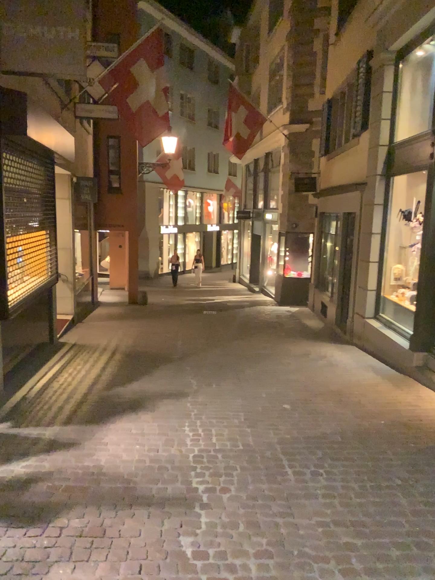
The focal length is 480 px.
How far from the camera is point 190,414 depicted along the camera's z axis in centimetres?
457

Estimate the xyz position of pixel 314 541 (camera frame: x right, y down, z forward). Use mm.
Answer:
(539, 1415, 2645)

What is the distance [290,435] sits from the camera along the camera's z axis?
416 cm

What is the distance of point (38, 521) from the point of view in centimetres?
273

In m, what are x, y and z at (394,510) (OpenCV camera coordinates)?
(1.10, 1.40, 2.99)

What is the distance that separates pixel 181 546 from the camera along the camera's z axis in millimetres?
2564

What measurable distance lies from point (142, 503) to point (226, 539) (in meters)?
0.60

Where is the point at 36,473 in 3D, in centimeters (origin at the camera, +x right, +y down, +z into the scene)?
(-123, 130, 329)

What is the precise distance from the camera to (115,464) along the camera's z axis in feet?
11.4

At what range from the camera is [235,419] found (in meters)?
4.50

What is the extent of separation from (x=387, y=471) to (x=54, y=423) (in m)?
2.76

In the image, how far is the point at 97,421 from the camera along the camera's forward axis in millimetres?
4309

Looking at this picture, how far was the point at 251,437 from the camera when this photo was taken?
409 centimetres

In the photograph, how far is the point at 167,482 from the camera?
3.24 meters
